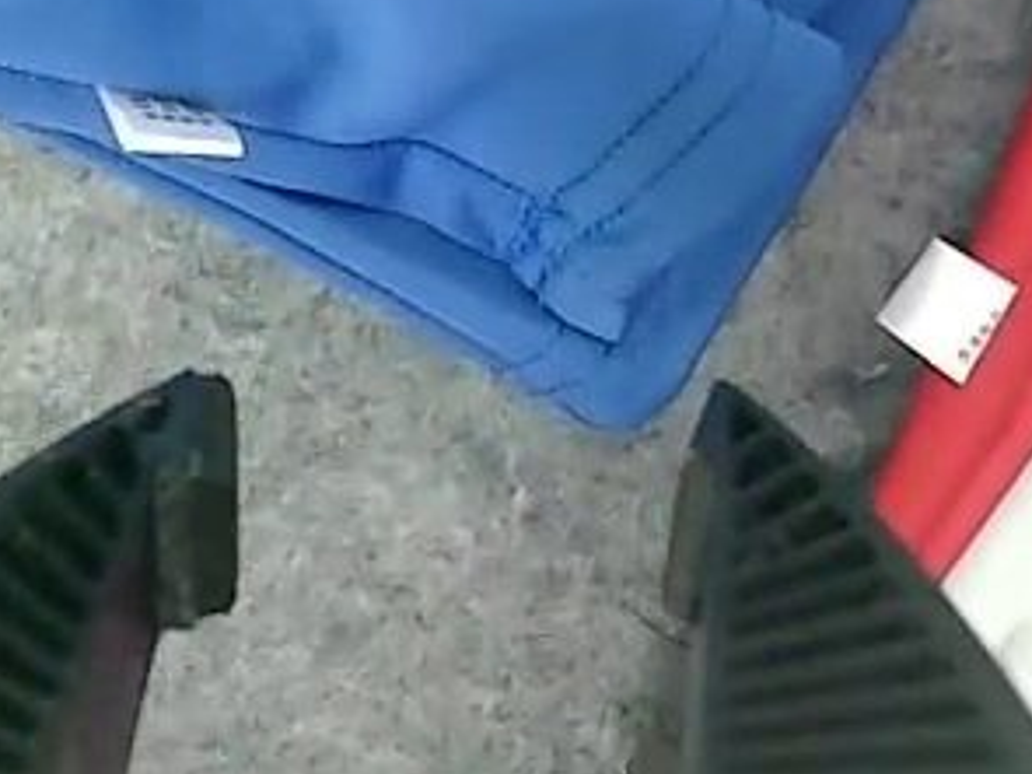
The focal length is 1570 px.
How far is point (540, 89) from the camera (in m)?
0.192
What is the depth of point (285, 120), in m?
0.194
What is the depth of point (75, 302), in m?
0.219
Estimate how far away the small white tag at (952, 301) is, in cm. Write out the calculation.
Real size ≈ 1.4 cm
Edge pixels: (917, 354), (977, 264)
Size in the image = sqrt((977 - 917)^2 + (354 - 264)^2) = 108 px
Distance from the camera = focal length * real size / size in the image = 1570 * 1.4 / 108 = 20.4 cm
